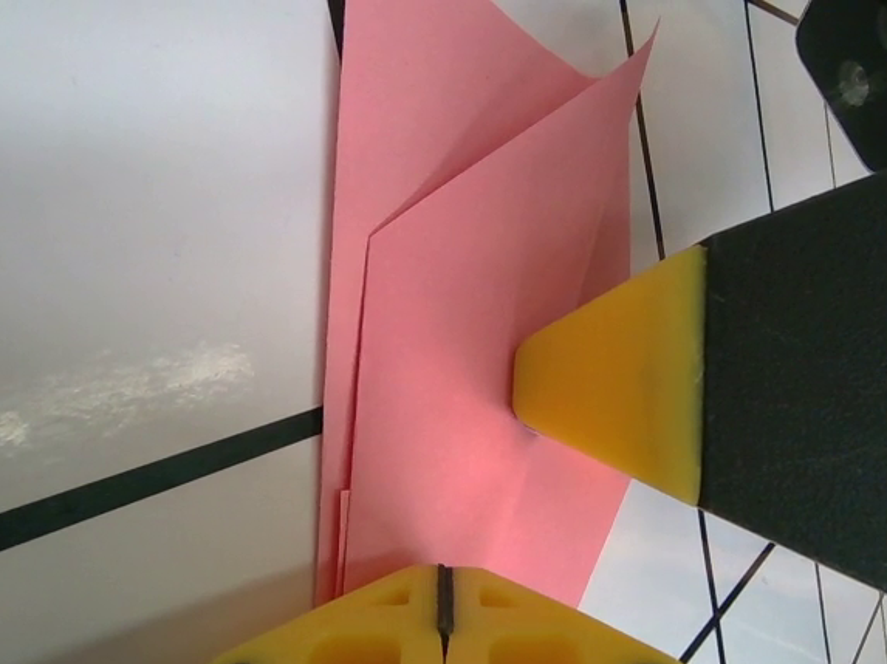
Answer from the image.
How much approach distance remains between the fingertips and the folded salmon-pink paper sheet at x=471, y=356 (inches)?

1.5 in

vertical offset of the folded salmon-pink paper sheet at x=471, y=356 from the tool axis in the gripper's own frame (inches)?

0.9 in up

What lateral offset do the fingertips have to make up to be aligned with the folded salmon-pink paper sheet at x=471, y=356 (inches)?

0.2 in to the right

